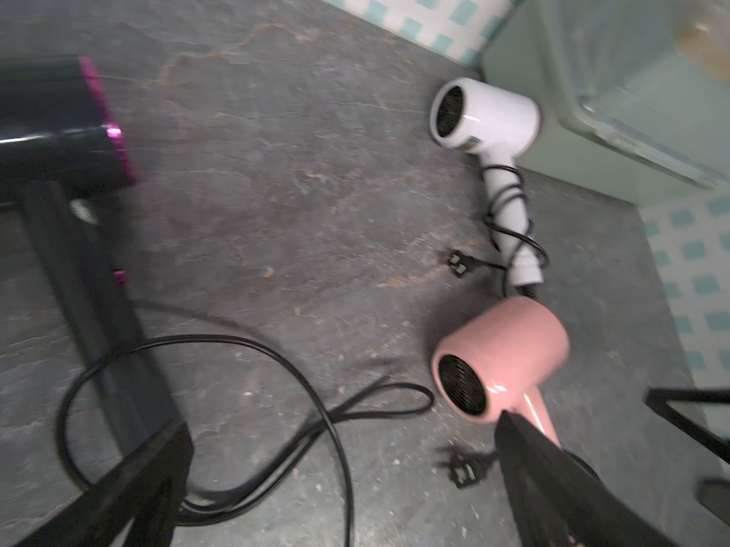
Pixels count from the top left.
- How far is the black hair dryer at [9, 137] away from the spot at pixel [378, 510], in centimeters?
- roughly 32.8 centimeters
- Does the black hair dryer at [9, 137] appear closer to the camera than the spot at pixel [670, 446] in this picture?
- yep
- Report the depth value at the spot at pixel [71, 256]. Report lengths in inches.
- roughly 6.2 inches
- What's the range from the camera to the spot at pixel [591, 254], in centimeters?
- roughly 51.0 centimeters
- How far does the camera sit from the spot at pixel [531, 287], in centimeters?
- roughly 35.6 centimeters
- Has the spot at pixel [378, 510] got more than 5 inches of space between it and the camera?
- yep
